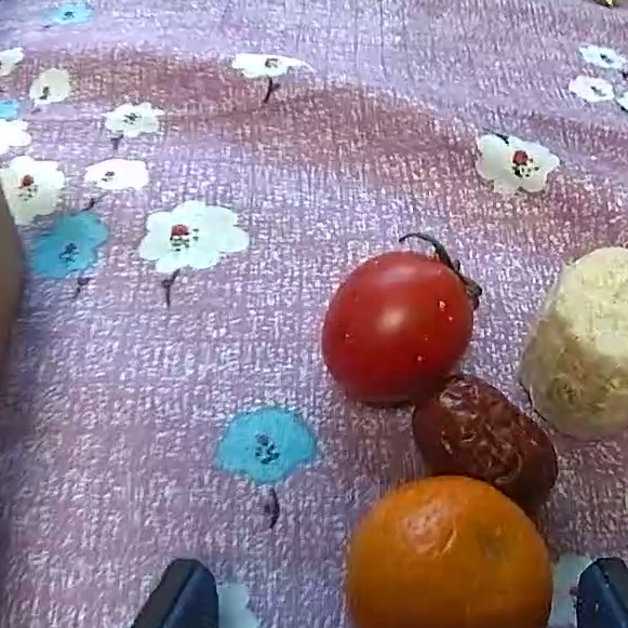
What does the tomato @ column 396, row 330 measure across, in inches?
About 1.4 inches
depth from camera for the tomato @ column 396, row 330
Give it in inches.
About 5.1 inches
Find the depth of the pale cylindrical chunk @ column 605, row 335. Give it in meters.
About 0.126 meters
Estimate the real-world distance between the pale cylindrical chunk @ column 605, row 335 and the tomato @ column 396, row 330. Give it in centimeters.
About 4.1 centimeters
